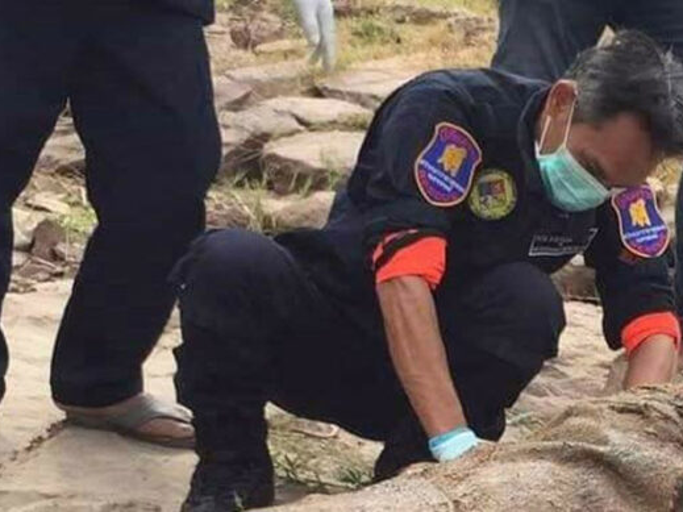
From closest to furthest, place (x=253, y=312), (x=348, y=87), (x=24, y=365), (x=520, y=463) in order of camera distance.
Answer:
(x=520, y=463), (x=253, y=312), (x=24, y=365), (x=348, y=87)

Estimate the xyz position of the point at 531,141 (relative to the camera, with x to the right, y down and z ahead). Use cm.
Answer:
(31, -19, 330)

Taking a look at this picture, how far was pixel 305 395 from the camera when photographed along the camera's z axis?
355 cm

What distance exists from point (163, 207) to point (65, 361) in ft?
1.33

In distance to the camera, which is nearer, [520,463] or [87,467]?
[520,463]

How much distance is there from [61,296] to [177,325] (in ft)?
1.31

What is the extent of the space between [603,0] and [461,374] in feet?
3.57

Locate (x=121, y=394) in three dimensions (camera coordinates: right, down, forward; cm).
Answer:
(-43, 27, 391)

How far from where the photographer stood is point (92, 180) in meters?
3.77

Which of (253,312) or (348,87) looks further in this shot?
(348,87)

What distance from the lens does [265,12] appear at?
11.5 m

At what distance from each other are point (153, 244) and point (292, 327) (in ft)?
1.45

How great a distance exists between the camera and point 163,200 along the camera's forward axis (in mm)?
3715

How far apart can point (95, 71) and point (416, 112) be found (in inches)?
28.6

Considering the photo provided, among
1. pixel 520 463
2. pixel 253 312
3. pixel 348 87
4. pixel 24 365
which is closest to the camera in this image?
pixel 520 463

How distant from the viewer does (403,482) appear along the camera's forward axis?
8.23 ft

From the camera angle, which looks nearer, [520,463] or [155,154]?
[520,463]

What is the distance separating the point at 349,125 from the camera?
26.7ft

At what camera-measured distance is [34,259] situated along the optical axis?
5777 millimetres

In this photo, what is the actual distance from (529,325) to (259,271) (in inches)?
18.2

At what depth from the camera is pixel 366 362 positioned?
349cm

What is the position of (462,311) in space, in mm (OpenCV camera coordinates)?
(205, 94, 3376)

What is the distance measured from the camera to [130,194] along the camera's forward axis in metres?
3.70
